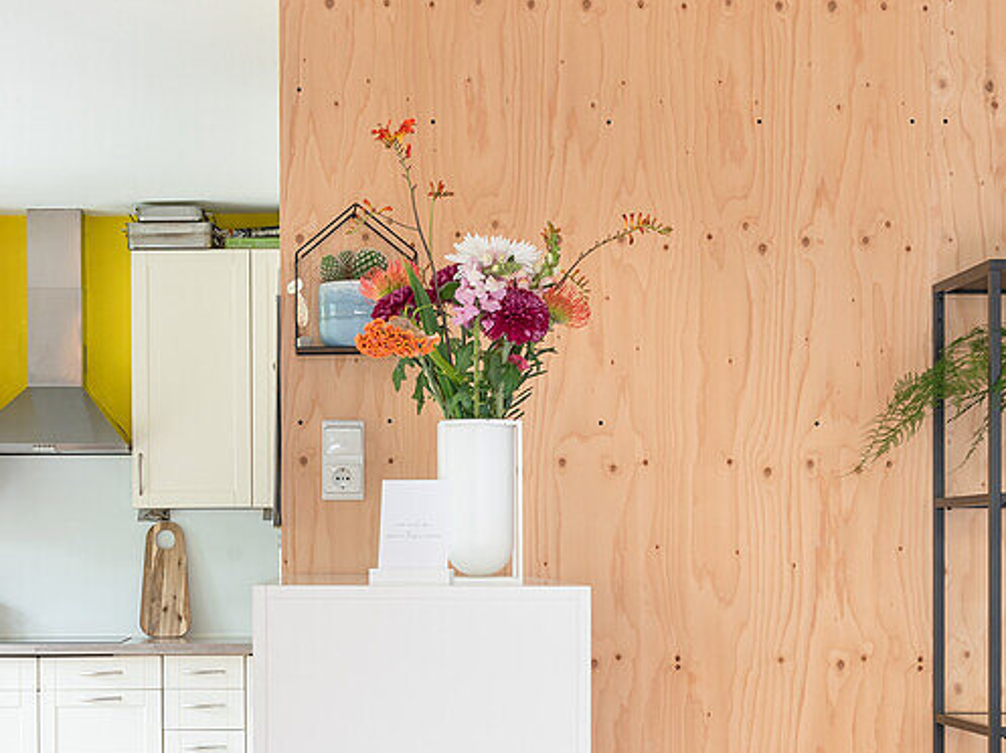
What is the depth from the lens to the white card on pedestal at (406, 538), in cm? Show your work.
Edges: (410, 479), (410, 584)
Physical span across the view: about 15.6 cm
Span in the image = 584 - 479 = 105 px
Focal length: about 1760 px
Distance = focal length * physical span / span in the image = 1760 * 15.6 / 105 = 261.5 cm
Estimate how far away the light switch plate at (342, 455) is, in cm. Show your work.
Edges: (342, 420), (342, 500)
Physical span across the view: about 15.3 cm
Span in the image = 500 - 420 = 80 px
Distance = focal length * physical span / span in the image = 1760 * 15.3 / 80 = 336.6 cm
